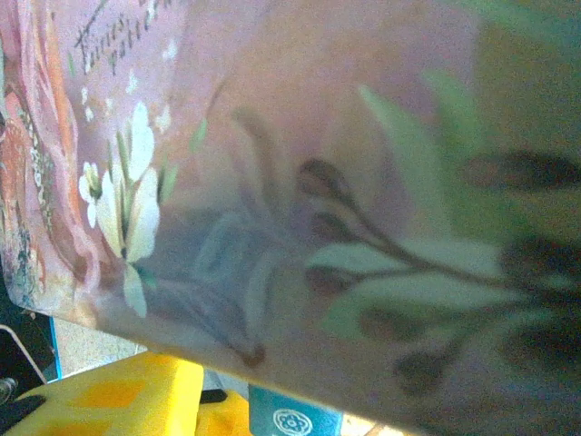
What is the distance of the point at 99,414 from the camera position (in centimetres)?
6.0

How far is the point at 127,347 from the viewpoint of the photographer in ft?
0.96

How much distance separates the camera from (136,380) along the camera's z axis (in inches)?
2.75

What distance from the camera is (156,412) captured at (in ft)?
0.21

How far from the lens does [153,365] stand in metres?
0.07
